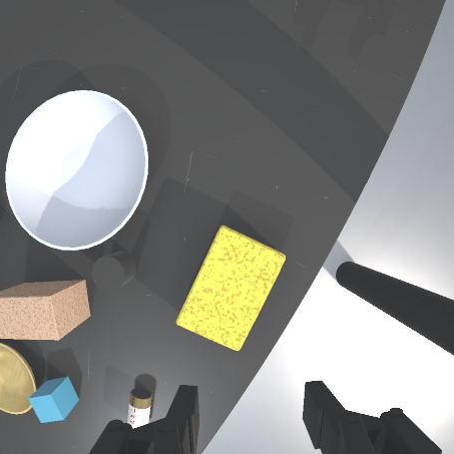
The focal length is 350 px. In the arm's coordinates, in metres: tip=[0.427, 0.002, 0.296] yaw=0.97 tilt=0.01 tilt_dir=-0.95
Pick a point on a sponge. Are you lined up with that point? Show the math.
Sponge: at (231, 288)
Going straight down, the gripper lands at: (235, 290)
Gap right in the image: about -0.004 m
Gap up in the image: about 0.003 m
Image right, in the arm's axes = (cos(yaw), sin(yaw)) = (cos(0.97), sin(0.97)) = (0.565, 0.825)
Image up, in the arm's axes = (-sin(yaw), cos(yaw)) = (-0.825, 0.565)
Move = gap right * image right + gap up * image up = -0.004 * (0.565, 0.825) + 0.003 * (-0.825, 0.565) = (-0.005, -0.002) m
New position = tip + move = (0.427, 0.002) + (-0.005, -0.002) = (0.422, 0.000) m
Distance to move = sqrt((-0.005)^2 + (-0.002)^2) = 0.005 m
Lined up (within 0.02 m)? 0.005 < 0.02, so yes
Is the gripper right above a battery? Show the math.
Battery: at (139, 407)
Going straight down, the gripper lands at: (235, 290)
Gap right in the image: about -0.110 m
Gap up in the image: about -0.143 m
Image right, in the arm's axes = (cos(yaw), sin(yaw)) = (cos(0.97), sin(0.97)) = (0.565, 0.825)
Image up, in the arm's axes = (-sin(yaw), cos(yaw)) = (-0.825, 0.565)
Move = gap right * image right + gap up * image up = -0.110 * (0.565, 0.825) + (-0.143) * (-0.825, 0.565) = (0.056, -0.172) m
New position = tip + move = (0.427, 0.002) + (0.056, -0.172) = (0.483, -0.170) m
Distance to move = sqrt(0.056^2 + (-0.172)^2) = 0.181 m
Lined up (within 0.02 m)? 0.181 >= 0.02, so no
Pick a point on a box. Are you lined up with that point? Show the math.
Box: at (37, 310)
Going straight down, the gripper lands at: (235, 290)
Gap right in the image: about -0.188 m
Gap up in the image: about -0.012 m
Image right, in the arm's axes = (cos(yaw), sin(yaw)) = (cos(0.97), sin(0.97)) = (0.565, 0.825)
Image up, in the arm's axes = (-sin(yaw), cos(yaw)) = (-0.825, 0.565)
Move = gap right * image right + gap up * image up = -0.188 * (0.565, 0.825) + (-0.012) * (-0.825, 0.565) = (-0.096, -0.162) m
New position = tip + move = (0.427, 0.002) + (-0.096, -0.162) = (0.331, -0.160) m
Distance to move = sqrt((-0.096)^2 + (-0.162)^2) = 0.188 m
Lined up (within 0.02 m)? 0.188 >= 0.02, so no
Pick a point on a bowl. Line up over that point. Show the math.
Bowl: at (76, 169)
Going straight down, the gripper lands at: (235, 290)
Gap right in the image: about -0.177 m
Gap up in the image: about 0.128 m
Image right, in the arm's axes = (cos(yaw), sin(yaw)) = (cos(0.97), sin(0.97)) = (0.565, 0.825)
Image up, in the arm's axes = (-sin(yaw), cos(yaw)) = (-0.825, 0.565)
Move = gap right * image right + gap up * image up = -0.177 * (0.565, 0.825) + 0.128 * (-0.825, 0.565) = (-0.206, -0.074) m
New position = tip + move = (0.427, 0.002) + (-0.206, -0.074) = (0.221, -0.072) m
Distance to move = sqrt((-0.206)^2 + (-0.074)^2) = 0.219 m
Lined up before moving (within 0.02 m)? 0.219 >= 0.02, so no
